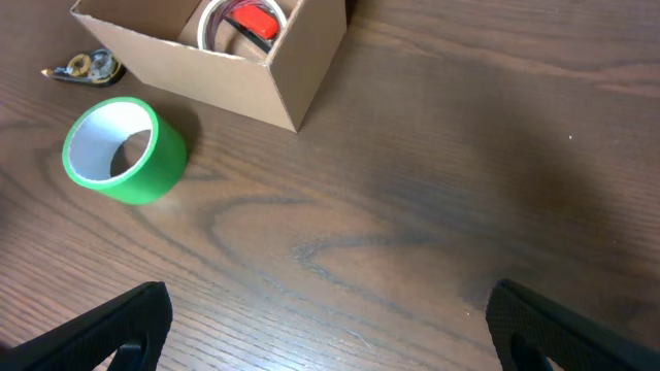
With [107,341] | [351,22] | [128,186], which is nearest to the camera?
[107,341]

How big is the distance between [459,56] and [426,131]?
0.09 m

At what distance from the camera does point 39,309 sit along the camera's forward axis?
295mm

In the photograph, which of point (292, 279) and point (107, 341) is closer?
point (107, 341)

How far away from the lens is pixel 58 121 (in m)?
0.36

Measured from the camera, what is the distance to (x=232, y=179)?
315 mm

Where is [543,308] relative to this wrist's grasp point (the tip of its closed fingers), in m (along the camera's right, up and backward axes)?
(0.049, 0.007, 0.020)

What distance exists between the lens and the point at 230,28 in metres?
0.37

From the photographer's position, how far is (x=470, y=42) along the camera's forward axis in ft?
1.10

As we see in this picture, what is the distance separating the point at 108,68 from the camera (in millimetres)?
366

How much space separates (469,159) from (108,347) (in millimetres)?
288

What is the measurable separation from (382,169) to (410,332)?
136 mm

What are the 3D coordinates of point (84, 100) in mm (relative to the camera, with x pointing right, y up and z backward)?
(-271, 93, -370)

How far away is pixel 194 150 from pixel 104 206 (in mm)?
101

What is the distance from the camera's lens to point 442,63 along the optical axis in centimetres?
33.1

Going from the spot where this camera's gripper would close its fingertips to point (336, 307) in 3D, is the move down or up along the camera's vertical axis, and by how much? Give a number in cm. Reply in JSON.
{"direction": "down", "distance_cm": 6.4}

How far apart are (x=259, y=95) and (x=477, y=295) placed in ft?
0.77

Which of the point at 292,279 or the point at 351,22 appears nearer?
the point at 292,279

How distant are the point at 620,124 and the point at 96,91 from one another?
525mm

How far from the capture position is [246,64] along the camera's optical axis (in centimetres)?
23.6

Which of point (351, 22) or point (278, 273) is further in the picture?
point (351, 22)

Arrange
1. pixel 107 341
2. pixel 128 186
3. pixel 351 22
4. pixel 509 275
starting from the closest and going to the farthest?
pixel 107 341
pixel 509 275
pixel 128 186
pixel 351 22

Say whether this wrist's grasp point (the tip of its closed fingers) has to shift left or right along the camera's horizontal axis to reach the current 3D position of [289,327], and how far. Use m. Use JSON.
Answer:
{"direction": "left", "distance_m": 0.030}

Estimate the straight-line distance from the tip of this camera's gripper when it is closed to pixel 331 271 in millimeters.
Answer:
186

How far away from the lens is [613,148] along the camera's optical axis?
0.28 metres

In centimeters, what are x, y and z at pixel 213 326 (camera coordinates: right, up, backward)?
(-9.3, -11.7, -27.3)

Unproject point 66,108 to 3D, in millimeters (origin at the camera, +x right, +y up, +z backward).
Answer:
(-290, 84, -369)
